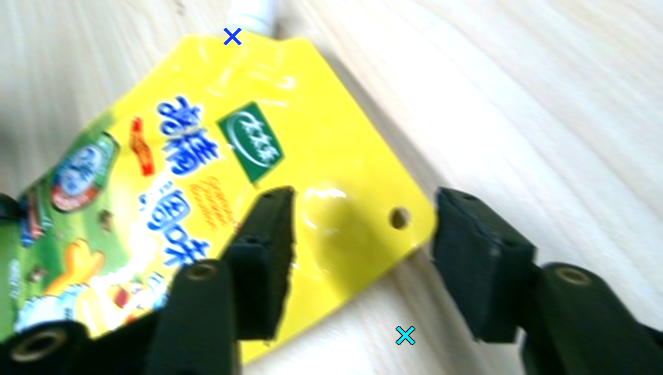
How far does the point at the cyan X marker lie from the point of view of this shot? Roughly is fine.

Approx. 12 cm.

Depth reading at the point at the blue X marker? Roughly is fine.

Approx. 16 cm.

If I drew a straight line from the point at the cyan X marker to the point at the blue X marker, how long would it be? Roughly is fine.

Approx. 15 cm.

